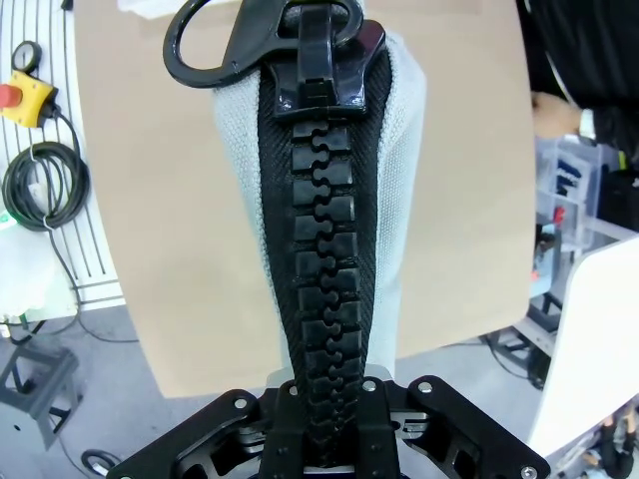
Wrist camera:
How far away does pixel (469, 298) sit from the point where this was shot? No need to be exact. -> I'd say 51 cm.
Measure the straight-line distance from pixel (561, 418) to pixel (387, 231). No need to be exact. -> About 92 cm, straight-line.
What depth would a depth sensor at the camera report for pixel (561, 418)? No need to be exact. -> 68 cm or so.
Straight-line distance, pixel (469, 298) to pixel (278, 93)? No need to be exact. -> That's roughly 50 cm.
